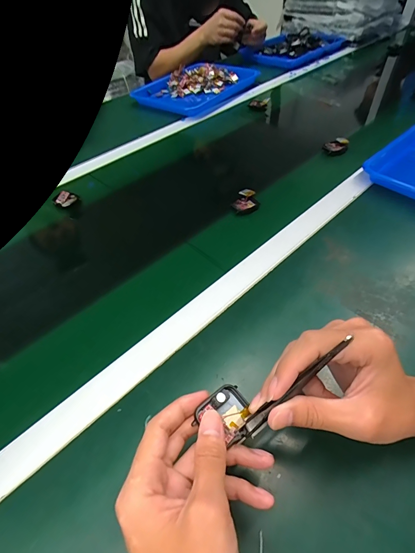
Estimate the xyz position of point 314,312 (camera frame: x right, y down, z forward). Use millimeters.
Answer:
(133, 45, 369)

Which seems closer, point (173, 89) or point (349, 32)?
point (173, 89)

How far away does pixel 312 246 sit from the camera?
1.429 ft

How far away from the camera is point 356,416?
201mm

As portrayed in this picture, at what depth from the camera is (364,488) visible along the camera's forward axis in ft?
0.828

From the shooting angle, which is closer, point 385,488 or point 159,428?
point 159,428

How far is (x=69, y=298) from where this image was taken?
1.118 metres

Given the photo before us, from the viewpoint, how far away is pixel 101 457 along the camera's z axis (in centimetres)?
28.2

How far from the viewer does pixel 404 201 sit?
1.639 feet

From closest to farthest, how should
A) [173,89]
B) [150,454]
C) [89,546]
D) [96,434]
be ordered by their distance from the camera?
[150,454] → [89,546] → [96,434] → [173,89]

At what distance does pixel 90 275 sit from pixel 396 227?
0.988 m

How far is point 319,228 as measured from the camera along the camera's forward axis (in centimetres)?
46.5

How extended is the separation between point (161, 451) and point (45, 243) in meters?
1.011

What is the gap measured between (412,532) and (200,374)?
214 millimetres

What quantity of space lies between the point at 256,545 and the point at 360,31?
1358mm

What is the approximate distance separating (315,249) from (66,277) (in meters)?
0.948

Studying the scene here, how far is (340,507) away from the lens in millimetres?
244

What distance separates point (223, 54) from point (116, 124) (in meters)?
0.785

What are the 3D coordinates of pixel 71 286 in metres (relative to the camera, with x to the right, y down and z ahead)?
(-0.508, 0.036, 1.109)

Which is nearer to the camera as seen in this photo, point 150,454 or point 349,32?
point 150,454

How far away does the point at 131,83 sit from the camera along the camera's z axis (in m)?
1.980

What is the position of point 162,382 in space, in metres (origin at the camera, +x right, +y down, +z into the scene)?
(-0.049, 0.115, 0.321)

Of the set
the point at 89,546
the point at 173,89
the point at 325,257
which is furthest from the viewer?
the point at 173,89
